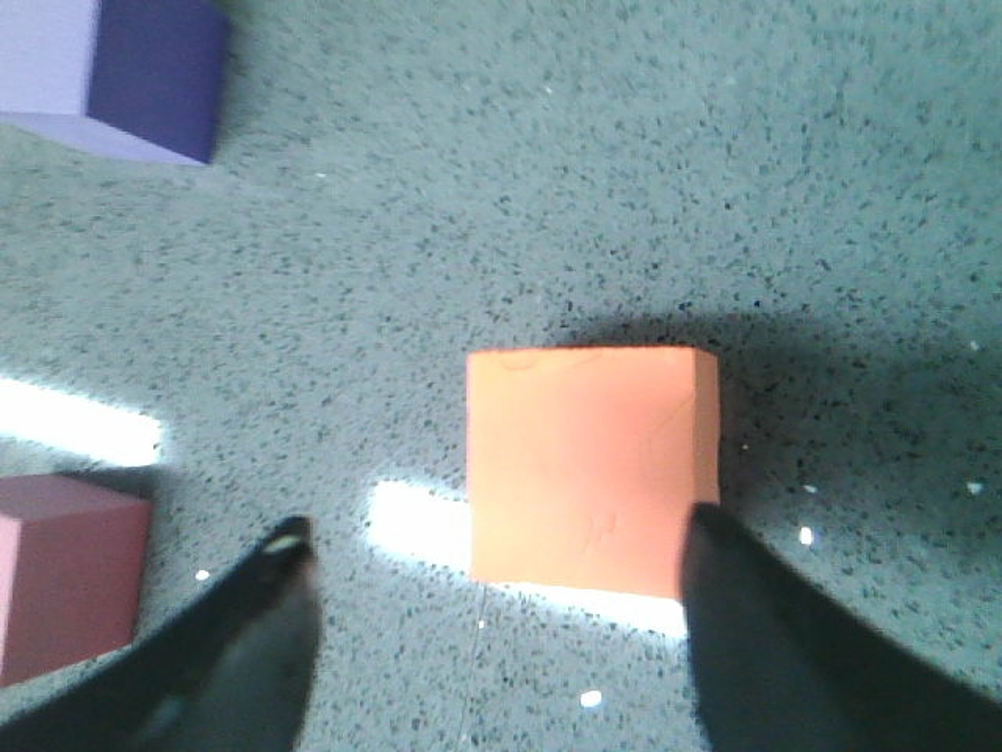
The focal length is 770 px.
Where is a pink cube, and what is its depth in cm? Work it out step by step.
Position in the image: (71, 533)
Endpoints: (75, 481), (75, 661)
Size in pixels = 661 − 481 = 180 px
Physical size ≈ 6.8 cm
Distance from the camera = focal length × physical size / size in pixels = 770 × 6.8 / 180 = 29.1 cm
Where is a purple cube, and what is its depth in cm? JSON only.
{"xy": [105, 77], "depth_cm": 26.1}
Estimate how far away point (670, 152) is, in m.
0.249
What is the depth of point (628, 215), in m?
0.253
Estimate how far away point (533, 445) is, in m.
0.197
